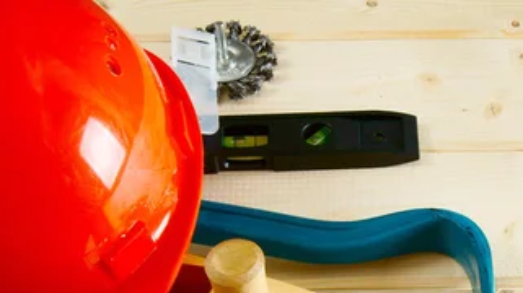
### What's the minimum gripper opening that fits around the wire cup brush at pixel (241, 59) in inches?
2.3 inches

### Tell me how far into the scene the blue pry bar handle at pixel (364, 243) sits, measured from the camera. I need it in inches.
35.8 inches

